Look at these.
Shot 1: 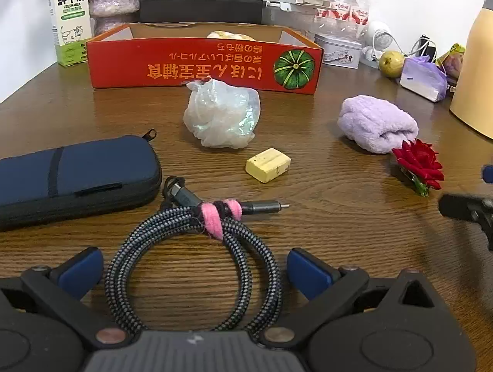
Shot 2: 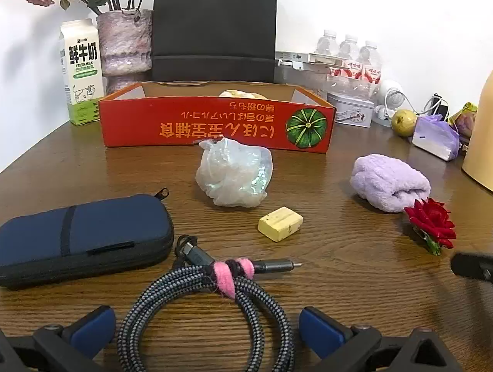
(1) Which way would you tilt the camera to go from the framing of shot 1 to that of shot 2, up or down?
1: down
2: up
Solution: 2
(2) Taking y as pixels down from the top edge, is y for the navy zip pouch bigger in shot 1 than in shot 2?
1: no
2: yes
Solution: 1
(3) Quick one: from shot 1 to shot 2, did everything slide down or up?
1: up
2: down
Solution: 2
